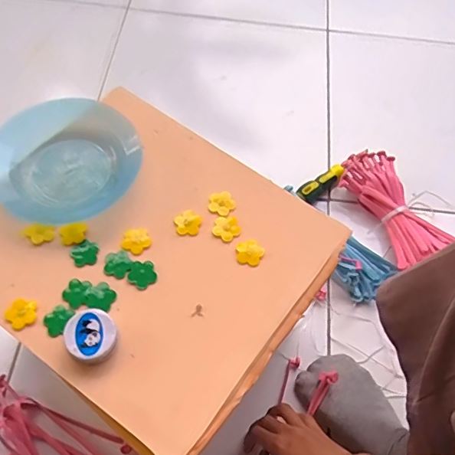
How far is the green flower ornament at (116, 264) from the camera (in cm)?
38.0
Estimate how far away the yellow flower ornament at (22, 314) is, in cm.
35.5
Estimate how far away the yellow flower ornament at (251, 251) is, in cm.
38.8
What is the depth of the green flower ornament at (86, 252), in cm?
38.7
